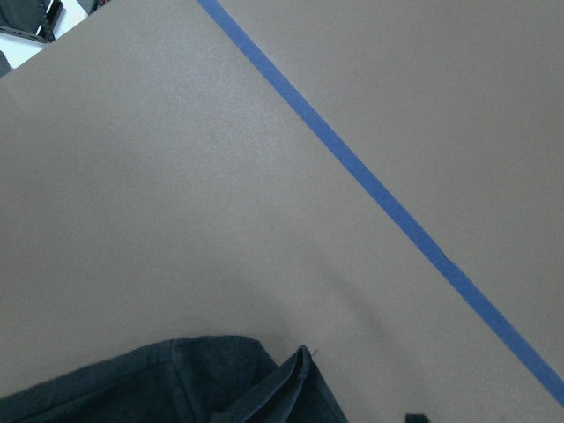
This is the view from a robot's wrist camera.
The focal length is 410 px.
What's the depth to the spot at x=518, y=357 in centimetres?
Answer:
22.2cm
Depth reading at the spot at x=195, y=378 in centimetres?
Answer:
22.0cm
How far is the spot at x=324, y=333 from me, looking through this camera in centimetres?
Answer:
22.9cm
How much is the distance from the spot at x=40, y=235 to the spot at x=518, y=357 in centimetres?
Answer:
28.5cm
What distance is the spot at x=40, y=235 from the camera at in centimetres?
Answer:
24.6cm
